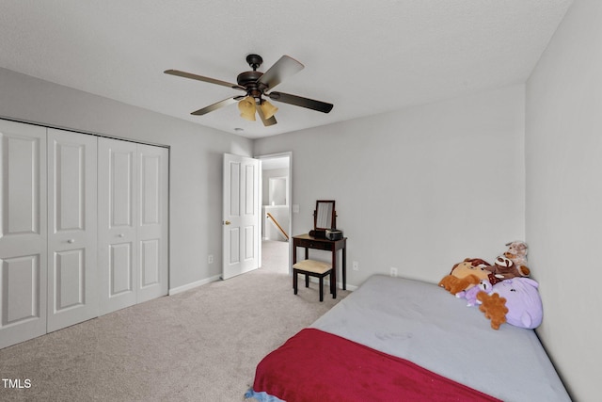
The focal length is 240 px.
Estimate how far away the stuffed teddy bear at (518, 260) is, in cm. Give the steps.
Opposite edges: (517, 240), (521, 276)
True size ≈ 32.3 cm
Apparent size = √((521 - 517)² + (276 - 240)²) = 36 px
Depth = focal length · true size / apparent size = 240 · 32.3 / 36 = 215.3 cm
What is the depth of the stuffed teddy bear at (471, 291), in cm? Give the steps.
Opposite edges: (459, 299), (490, 283)
True size ≈ 31.3 cm
Apparent size = √((490 - 459)² + (299 - 283)²) = 35 px
Depth = focal length · true size / apparent size = 240 · 31.3 / 35 = 214.6 cm
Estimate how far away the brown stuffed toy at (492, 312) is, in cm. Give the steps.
Opposite edges: (480, 291), (502, 324)
True size ≈ 30.8 cm
Apparent size = √((502 - 480)² + (324 - 291)²) = 40 px
Depth = focal length · true size / apparent size = 240 · 30.8 / 40 = 184.8 cm
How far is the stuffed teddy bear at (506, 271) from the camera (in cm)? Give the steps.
Opposite edges: (488, 276), (524, 266)
True size ≈ 32.8 cm
Apparent size = √((524 - 488)² + (276 - 266)²) = 37 px
Depth = focal length · true size / apparent size = 240 · 32.8 / 37 = 212.8 cm
